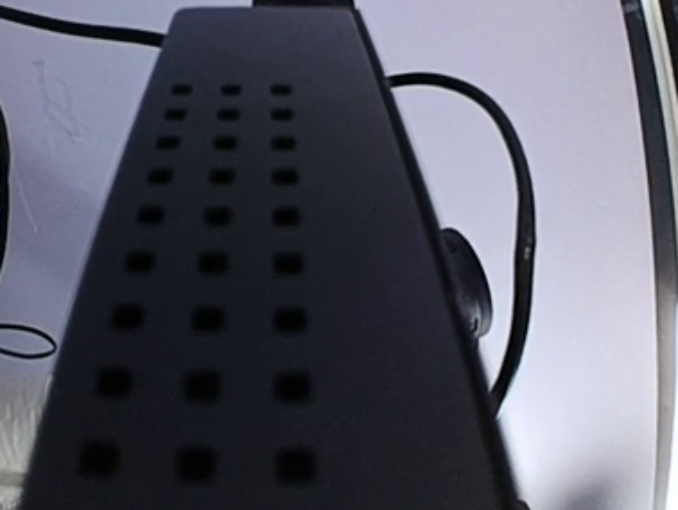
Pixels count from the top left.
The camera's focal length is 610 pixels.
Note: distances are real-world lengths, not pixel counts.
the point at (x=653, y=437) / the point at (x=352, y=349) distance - 108.8 cm
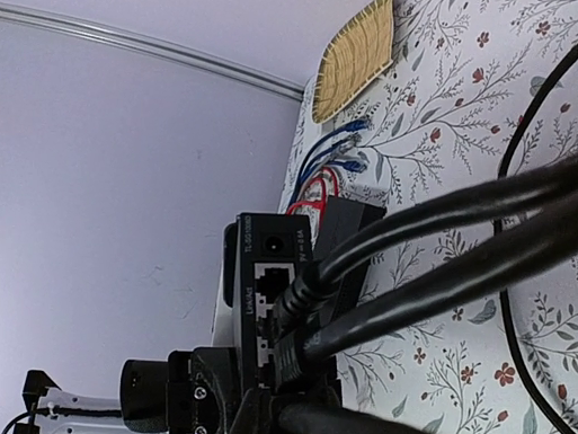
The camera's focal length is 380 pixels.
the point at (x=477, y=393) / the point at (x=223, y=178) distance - 65.2 cm
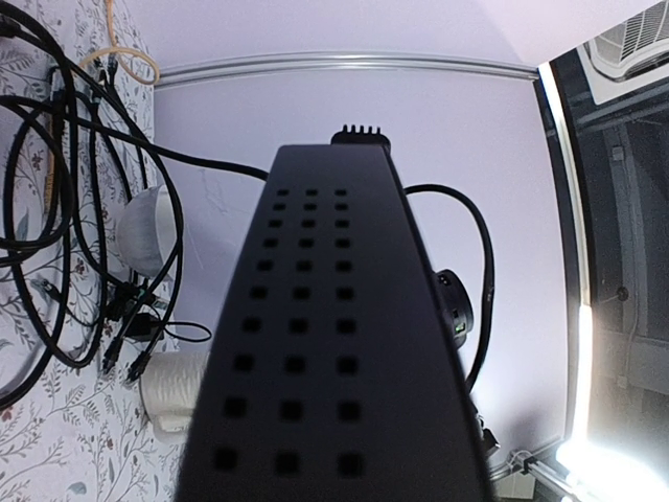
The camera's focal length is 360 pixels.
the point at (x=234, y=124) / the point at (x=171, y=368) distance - 48.0 cm
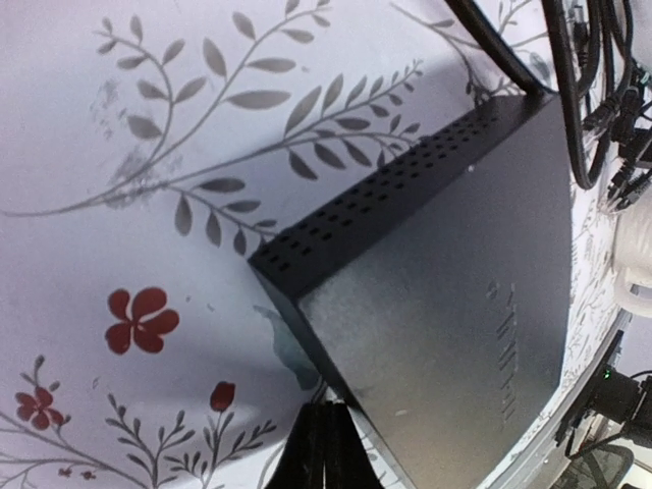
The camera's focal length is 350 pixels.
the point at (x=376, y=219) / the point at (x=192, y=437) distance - 7.2 cm
